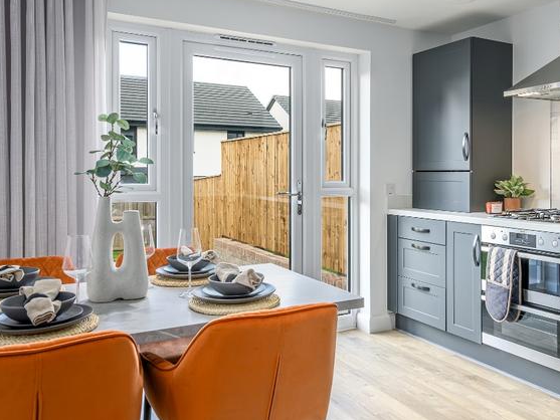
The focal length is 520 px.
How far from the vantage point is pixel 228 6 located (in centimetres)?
351

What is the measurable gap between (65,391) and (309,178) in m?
3.04

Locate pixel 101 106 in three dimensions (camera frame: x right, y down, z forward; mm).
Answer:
(-1047, -608, 3022)

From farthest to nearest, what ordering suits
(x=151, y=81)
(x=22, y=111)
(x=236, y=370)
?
1. (x=151, y=81)
2. (x=22, y=111)
3. (x=236, y=370)

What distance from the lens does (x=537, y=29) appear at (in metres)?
3.80

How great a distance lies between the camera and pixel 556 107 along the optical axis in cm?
371

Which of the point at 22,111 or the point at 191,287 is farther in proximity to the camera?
the point at 22,111

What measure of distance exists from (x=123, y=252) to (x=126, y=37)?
202 cm

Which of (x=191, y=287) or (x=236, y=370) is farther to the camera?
(x=191, y=287)

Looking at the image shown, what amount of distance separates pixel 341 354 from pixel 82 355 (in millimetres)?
2733

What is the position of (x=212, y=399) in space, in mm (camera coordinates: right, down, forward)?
(-184, 514, 1418)

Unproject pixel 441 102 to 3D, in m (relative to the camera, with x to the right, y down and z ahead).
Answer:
(1.25, -0.83, 4.06)

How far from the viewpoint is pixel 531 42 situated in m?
3.85

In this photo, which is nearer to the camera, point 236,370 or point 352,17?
point 236,370

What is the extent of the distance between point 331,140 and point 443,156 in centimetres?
88

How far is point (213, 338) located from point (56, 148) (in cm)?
196

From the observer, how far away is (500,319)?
3253mm

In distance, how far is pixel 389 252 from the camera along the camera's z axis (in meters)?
4.27

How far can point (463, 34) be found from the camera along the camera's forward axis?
4.48 m

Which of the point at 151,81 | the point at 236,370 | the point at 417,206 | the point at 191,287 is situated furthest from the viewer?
the point at 417,206

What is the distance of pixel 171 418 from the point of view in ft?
5.04

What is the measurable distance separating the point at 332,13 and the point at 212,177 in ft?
4.95

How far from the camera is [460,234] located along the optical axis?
360 centimetres
